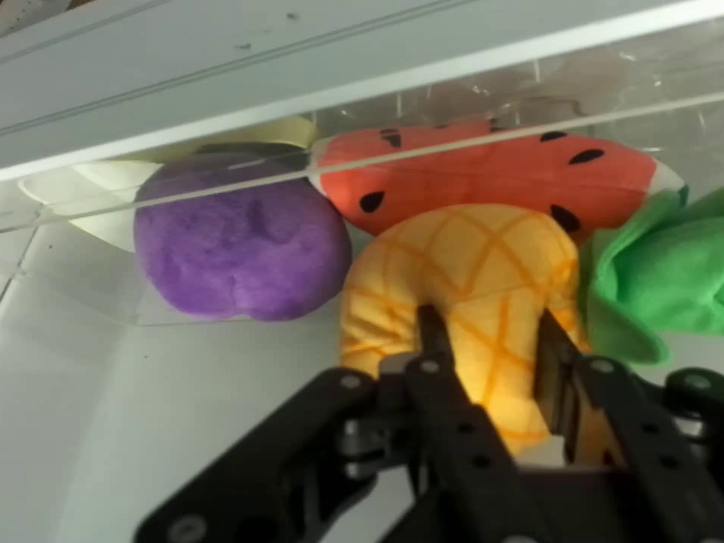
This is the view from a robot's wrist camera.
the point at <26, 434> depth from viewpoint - 12.2 inches
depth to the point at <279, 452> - 3.9 inches
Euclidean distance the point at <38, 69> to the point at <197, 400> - 7.0 inches
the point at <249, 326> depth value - 12.4 inches
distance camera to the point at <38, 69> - 8.8 inches
